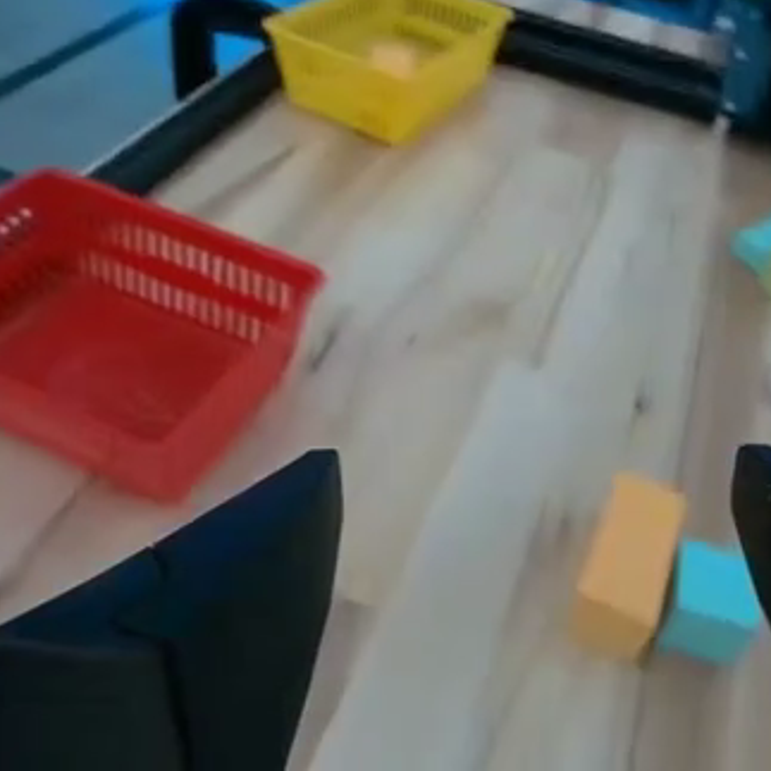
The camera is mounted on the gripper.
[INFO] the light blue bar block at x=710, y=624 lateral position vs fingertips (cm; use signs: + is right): 7.6
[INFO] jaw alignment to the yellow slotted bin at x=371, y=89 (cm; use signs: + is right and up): -7.2, 4.3
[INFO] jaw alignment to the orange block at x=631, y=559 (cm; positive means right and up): 5.0, -11.5
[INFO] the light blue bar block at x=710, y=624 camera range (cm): 27.4
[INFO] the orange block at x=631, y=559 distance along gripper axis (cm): 14.5
